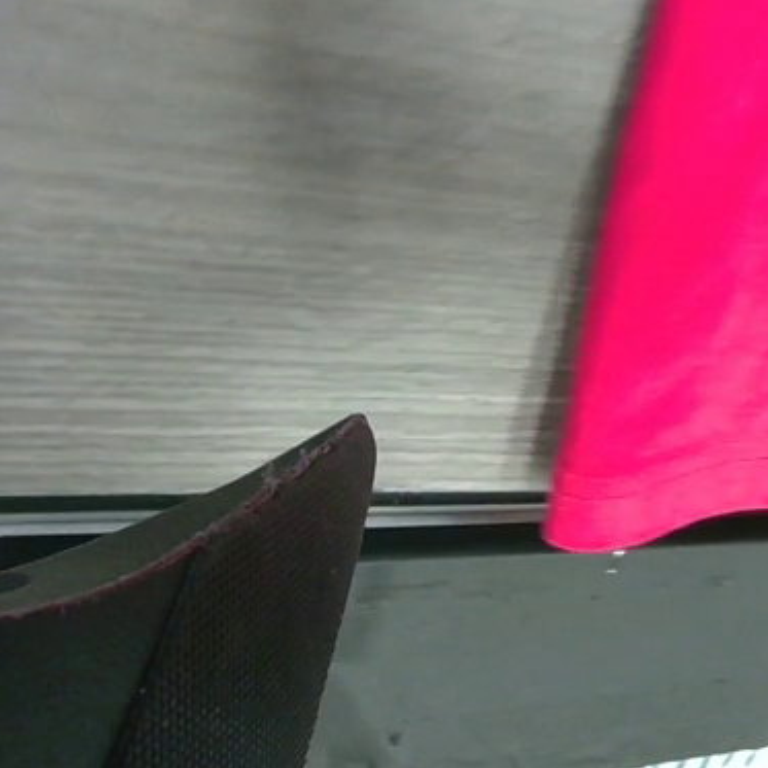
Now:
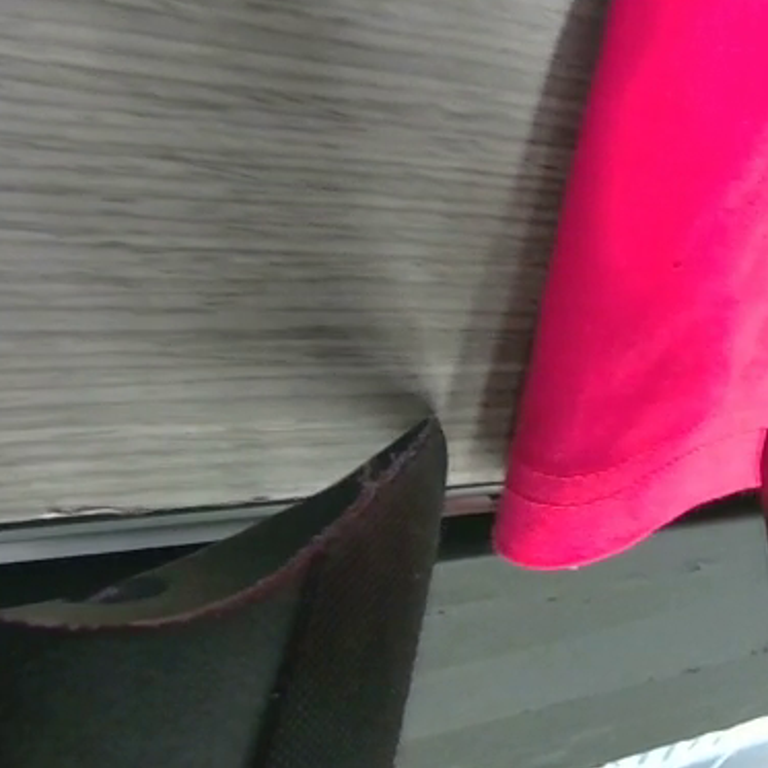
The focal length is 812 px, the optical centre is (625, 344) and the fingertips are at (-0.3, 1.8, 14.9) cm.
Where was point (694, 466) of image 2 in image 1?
[700, 483]
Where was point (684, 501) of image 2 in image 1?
[694, 511]
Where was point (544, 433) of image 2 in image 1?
[579, 446]
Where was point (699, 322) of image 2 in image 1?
[697, 367]
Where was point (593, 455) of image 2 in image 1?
[616, 462]
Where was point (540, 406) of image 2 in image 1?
[576, 421]
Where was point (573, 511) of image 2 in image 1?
[599, 505]
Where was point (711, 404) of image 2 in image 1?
[713, 434]
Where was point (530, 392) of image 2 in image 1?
[569, 412]
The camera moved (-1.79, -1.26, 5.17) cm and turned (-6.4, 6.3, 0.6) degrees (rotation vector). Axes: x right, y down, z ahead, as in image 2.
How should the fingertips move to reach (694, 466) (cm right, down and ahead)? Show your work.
In image 1: (700, 483)
Lens distortion: small
Corrected for the turn = (700, 483) rotated by (6.4, -6.3, -0.6) degrees = (611, 390)
Parallax in x = 611 - 694 = -83 px
Pixels from centre = 611 - 625 = -14 px
Depth = (focal length · move right - pixels from centre · move ahead) / parallax = (812 · (-1.79) - (-14) · 5.17) / (-83) = (-1453.48 - (-72.38)) / (-83) = -1381.1 / (-83) = 16.6 cm
Right of the camera = (x - centre x) · depth / focal length = (694 - 625) · 16.6 / 812 = 1.4 cm
Down from the camera = (y - centre y) · depth / focal length = (466 - 344) · 16.6 / 812 = 2.5 cm
From the fingertips = (right, down, depth) - fingertips = (1.4, 2.5, 16.6) - (-0.3, 1.8, 14.9) = (1.7, 0.7, 1.7) cm
Between the fingers? maybe
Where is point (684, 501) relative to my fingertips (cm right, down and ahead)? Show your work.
In image 1: (694, 511)
Lens distortion: small
Corrected for the turn = (694, 511) rotated by (6.4, -6.3, -0.6) degrees = (605, 417)
Parallax in y = 417 - 501 = -84 px
Pixels from centre = 417 - 344 = 73 px
Depth = (focal length · move down - pixels from centre · move ahead) / parallax = (812 · (-1.26) - 73 · 5.17) / (-84) = (-1023.12 - 377.41) / (-84) = -1400.53 / (-84) = 16.7 cm
Right of the camera = (x - centre x) · depth / focal length = (684 - 625) · 16.7 / 812 = 1.2 cm
Down from the camera = (y - centre y) · depth / focal length = (501 - 344) · 16.7 / 812 = 3.2 cm
From the fingertips = (right, down, depth) - fingertips = (1.2, 3.2, 16.7) - (-0.3, 1.8, 14.9) = (1.5, 1.4, 1.8) cm
Between the fingers? no
